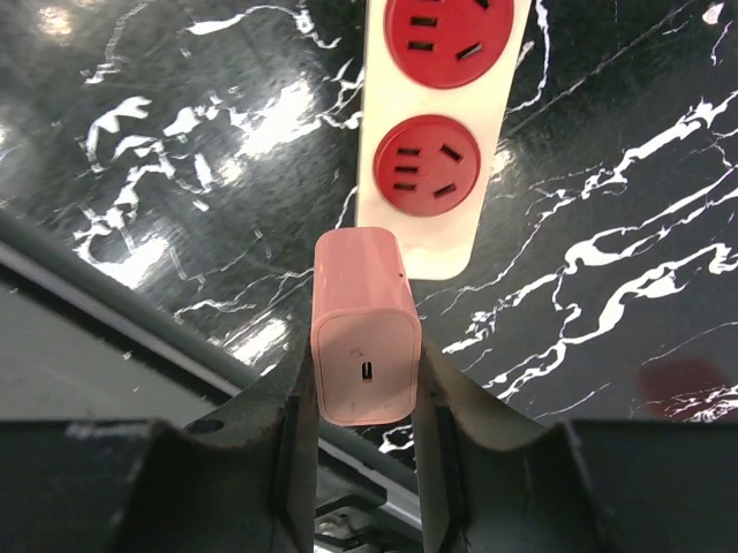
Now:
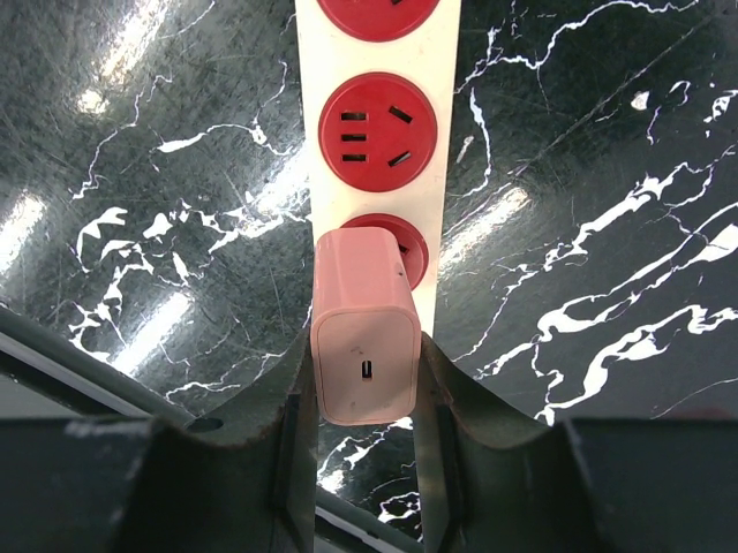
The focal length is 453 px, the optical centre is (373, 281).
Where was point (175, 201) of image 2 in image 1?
[203, 94]
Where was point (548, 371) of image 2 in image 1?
[567, 305]
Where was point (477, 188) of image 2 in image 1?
[529, 102]
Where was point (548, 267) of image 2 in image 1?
[585, 195]
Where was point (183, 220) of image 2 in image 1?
[210, 117]
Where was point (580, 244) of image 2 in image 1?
[621, 172]
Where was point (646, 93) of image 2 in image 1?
[720, 5]
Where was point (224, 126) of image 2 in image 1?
[266, 7]
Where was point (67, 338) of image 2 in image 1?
[71, 247]
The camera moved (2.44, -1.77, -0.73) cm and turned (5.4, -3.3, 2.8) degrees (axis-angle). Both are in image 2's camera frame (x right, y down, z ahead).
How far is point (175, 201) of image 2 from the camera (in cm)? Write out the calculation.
In image 1: (203, 94)
Lens distortion: small
Without the rotation = (203, 94) rotated by (-5.4, 3.3, -2.8) degrees = (230, 153)
Parallax in x = 230 − 175 = 55 px
Pixels from centre = 230 − 373 = -143 px
Depth = (focal length × move right − pixels from centre × move ahead) ÷ parallax = (453 × 2.44 − (-143) × (-0.73)) ÷ 55 = (1105.32 − 104.39) ÷ 55 = 1000.93 ÷ 55 = 18.2 cm
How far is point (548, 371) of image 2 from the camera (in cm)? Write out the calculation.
In image 1: (567, 305)
Lens distortion: small
Without the rotation = (567, 305) rotated by (-5.4, 3.3, -2.8) degrees = (603, 339)
Parallax in x = 603 − 548 = 55 px
Pixels from centre = 603 − 373 = 230 px
Depth = (focal length × move right − pixels from centre × move ahead) ÷ parallax = (453 × 2.44 − 230 × (-0.73)) ÷ 55 = (1105.32 − (-167.9)) ÷ 55 = 1273.22 ÷ 55 = 23.1 cm
